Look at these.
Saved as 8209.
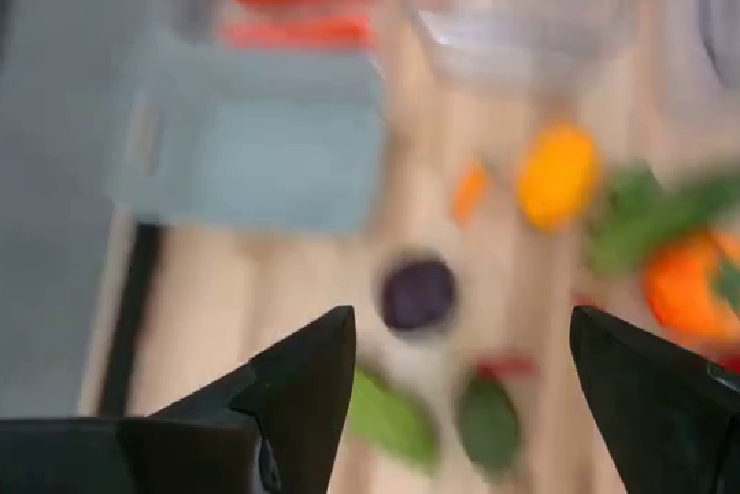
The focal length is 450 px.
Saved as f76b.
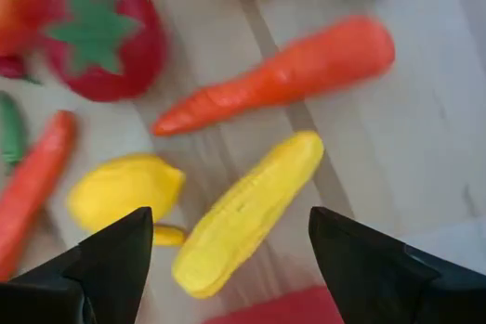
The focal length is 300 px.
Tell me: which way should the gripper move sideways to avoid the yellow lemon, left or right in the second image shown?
Right.
